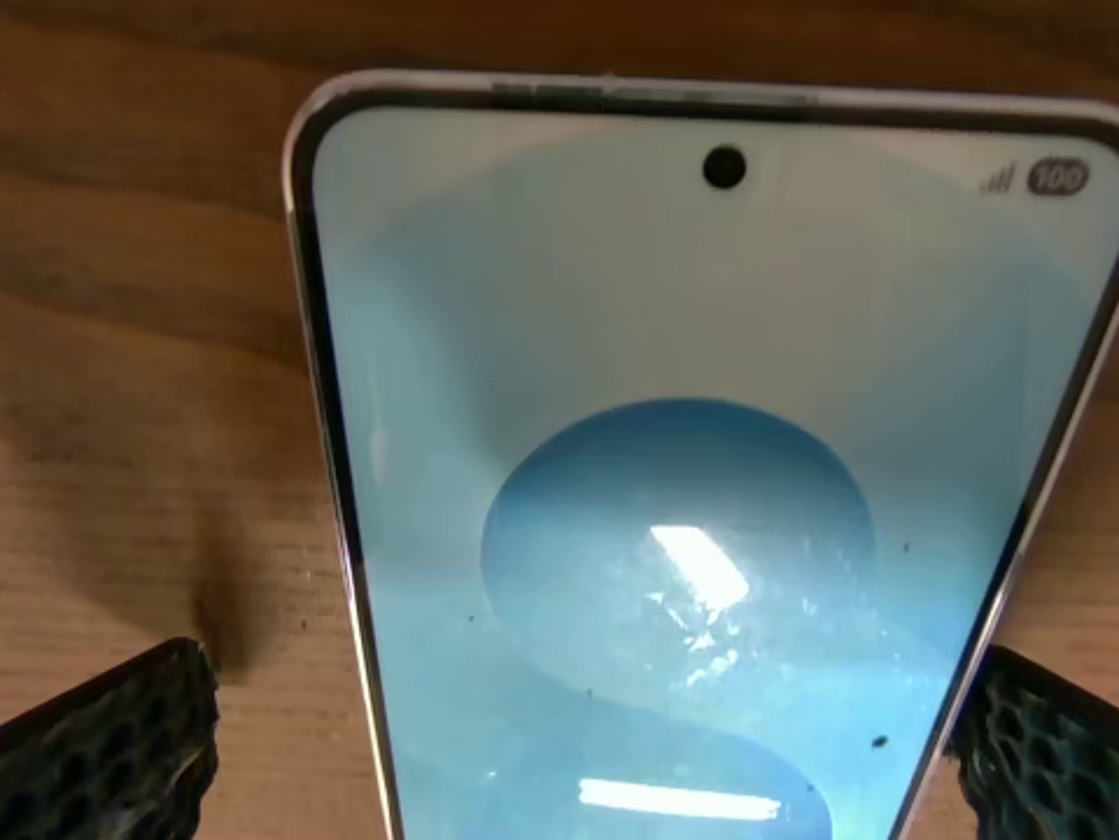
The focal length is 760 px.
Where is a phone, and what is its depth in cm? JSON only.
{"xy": [712, 313], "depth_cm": 6.5}
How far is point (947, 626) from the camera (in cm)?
8.2
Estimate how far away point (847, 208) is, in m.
0.061
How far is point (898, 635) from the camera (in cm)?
8.3
